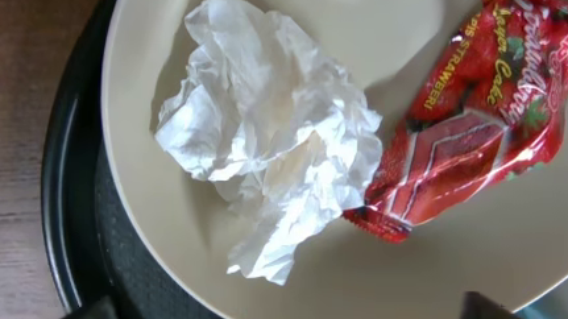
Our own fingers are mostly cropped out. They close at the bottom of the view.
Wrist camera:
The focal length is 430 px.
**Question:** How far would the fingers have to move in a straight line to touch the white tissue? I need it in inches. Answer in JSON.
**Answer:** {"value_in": 2.9}

